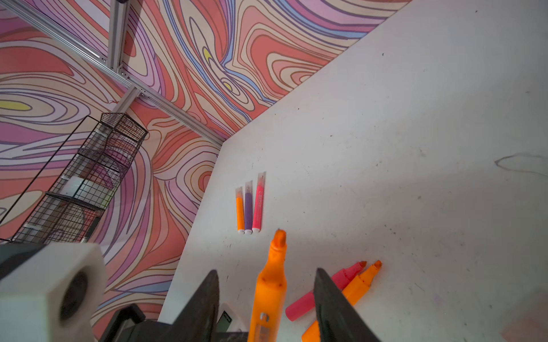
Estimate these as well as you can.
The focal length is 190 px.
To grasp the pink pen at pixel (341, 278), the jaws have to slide right.
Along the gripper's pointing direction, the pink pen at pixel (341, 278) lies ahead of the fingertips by 7.6 centimeters.
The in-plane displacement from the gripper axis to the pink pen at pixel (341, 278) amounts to 8.9 centimeters to the right and 10.8 centimeters down.
